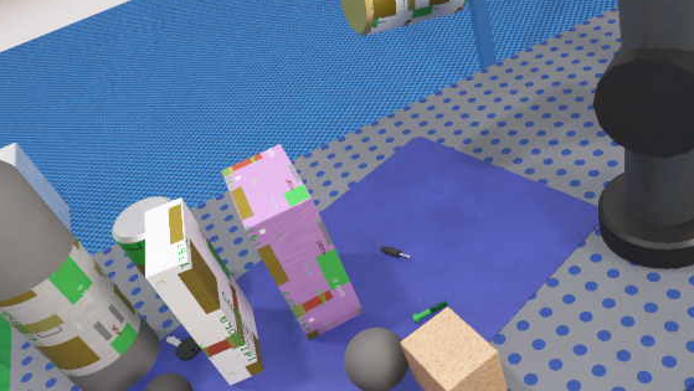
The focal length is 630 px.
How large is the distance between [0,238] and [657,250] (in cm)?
55.2

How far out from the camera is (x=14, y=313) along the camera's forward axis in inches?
22.69

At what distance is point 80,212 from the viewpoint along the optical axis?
2.748m

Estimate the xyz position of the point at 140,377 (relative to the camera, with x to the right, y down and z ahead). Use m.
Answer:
(-0.206, 0.185, 0.663)

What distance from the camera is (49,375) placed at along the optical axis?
2.330 ft

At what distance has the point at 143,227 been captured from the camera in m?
0.644

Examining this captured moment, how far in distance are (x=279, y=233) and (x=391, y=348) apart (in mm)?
136

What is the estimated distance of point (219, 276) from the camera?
60.6cm

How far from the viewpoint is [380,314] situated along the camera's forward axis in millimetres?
628

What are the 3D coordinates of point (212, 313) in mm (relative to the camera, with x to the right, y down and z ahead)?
(-114, 102, 562)

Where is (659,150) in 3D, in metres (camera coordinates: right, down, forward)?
(0.252, -0.037, 0.487)

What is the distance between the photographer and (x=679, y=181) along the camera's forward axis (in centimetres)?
51.9

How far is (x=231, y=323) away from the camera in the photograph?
1.889 ft

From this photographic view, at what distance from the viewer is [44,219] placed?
22.34 inches
